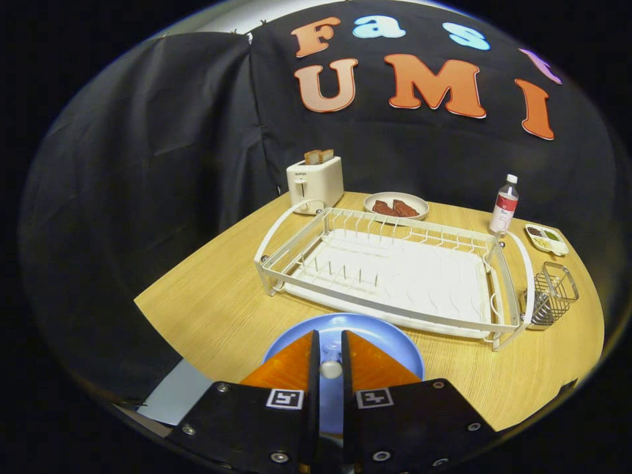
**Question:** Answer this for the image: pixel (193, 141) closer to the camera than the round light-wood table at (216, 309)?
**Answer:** Nope

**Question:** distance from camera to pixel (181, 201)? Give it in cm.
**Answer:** 71.6 centimetres

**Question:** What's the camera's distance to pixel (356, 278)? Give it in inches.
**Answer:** 14.9 inches

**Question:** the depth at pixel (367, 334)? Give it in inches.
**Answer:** 9.7 inches

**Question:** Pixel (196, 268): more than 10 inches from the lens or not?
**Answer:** Yep

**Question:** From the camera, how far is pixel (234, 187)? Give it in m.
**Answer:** 0.868 metres

